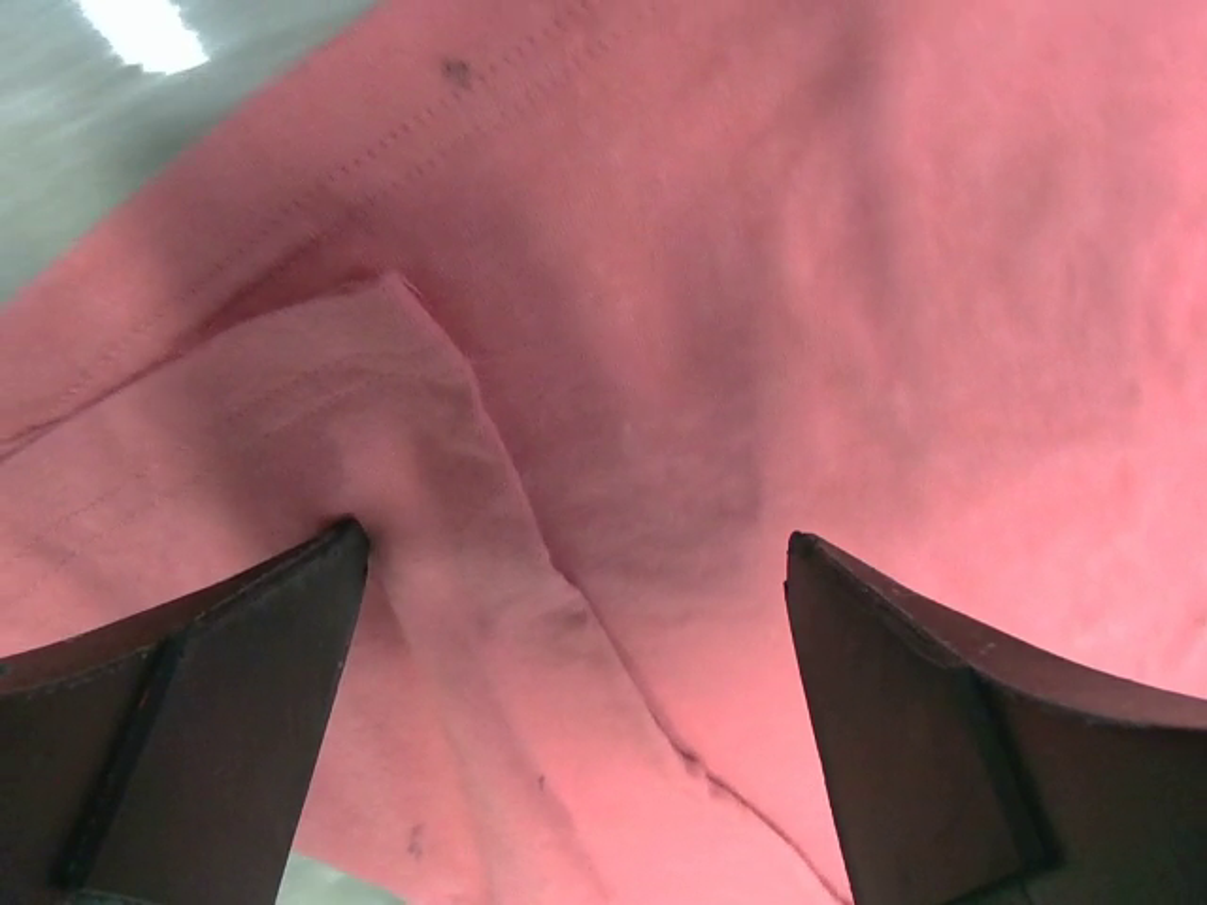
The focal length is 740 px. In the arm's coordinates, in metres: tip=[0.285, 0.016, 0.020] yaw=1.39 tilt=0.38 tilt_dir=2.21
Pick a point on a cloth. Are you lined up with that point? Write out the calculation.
Cloth: pixel (596, 296)
Spot straight below the gripper: (558, 507)
Error right in the image ≈ 0.008 m
Error up in the image ≈ 0.047 m
Image right, in the arm's axes = (cos(yaw), sin(yaw)) = (cos(1.39), sin(1.39)) = (0.180, 0.984)
Image up, in the arm's axes = (-sin(yaw), cos(yaw)) = (-0.984, 0.180)
Move = error right × image right + error up × image up = 0.008 × (0.180, 0.984) + 0.047 × (-0.984, 0.180) = (-0.045, 0.016) m
Target = tip + move = (0.285, 0.016) + (-0.045, 0.016) = (0.240, 0.032) m
Length of the move = √((-0.045)² + 0.016²) = 0.048 m
Lined up (within 0.02 m)? 0.048 ≥ 0.02, so no
